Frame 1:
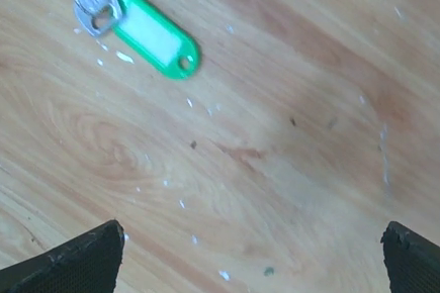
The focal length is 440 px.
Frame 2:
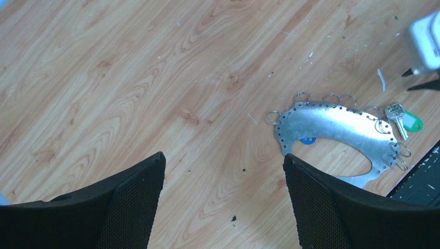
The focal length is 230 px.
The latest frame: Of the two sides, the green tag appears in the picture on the right.
